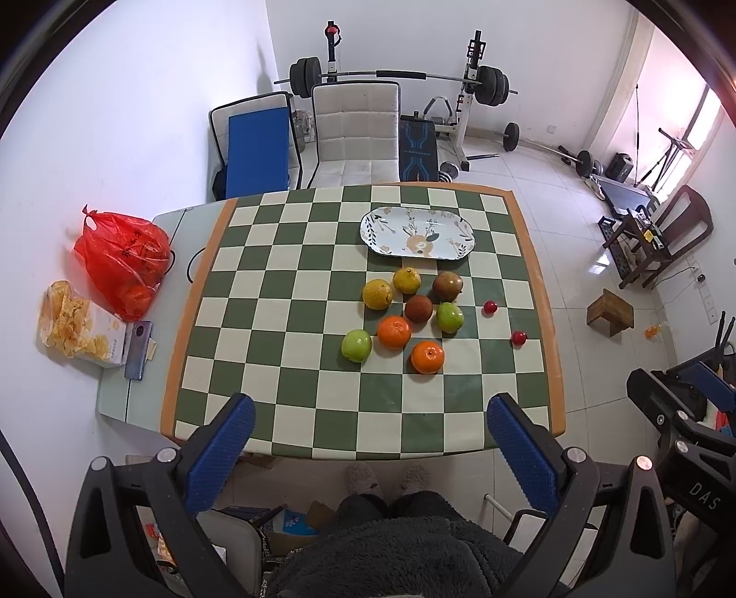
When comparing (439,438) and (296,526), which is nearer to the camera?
(439,438)

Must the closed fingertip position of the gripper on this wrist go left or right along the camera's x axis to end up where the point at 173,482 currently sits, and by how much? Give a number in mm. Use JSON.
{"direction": "left", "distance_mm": 59}

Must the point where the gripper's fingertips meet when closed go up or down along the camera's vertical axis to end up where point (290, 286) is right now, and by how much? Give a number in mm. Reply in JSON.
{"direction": "up", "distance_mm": 94}

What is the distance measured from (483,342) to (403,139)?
70.26 inches

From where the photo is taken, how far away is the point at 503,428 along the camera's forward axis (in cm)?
9.7

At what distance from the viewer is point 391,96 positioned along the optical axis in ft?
3.238

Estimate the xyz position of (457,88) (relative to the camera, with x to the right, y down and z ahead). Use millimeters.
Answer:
(712, -1831, 1684)

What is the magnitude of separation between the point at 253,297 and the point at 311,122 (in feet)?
6.905

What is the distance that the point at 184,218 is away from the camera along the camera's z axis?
2.436ft

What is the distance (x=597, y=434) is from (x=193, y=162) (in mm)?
2438

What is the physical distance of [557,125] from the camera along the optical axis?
72.55 inches

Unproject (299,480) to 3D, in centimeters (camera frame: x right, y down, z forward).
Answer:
(-30.2, 72.3, 103.5)

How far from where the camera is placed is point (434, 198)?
737 mm

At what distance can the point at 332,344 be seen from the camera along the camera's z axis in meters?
0.560

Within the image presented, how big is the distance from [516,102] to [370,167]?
1830mm

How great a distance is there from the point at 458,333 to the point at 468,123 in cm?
243.3

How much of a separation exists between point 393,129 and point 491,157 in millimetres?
1374

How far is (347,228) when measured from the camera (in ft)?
2.261

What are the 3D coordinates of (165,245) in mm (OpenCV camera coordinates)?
(-590, -193, 642)

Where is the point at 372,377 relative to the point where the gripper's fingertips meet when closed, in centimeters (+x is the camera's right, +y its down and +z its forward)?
(0.5, 9.0, 39.9)

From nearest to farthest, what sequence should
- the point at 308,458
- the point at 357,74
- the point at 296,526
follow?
the point at 308,458 < the point at 296,526 < the point at 357,74

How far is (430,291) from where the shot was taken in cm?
60.8

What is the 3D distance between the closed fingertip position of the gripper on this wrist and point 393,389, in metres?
0.407

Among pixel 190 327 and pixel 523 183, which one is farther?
pixel 523 183

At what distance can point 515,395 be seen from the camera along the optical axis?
1.655 feet

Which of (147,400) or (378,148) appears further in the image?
(378,148)

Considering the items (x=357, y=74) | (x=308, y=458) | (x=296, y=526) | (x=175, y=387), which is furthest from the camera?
(x=357, y=74)
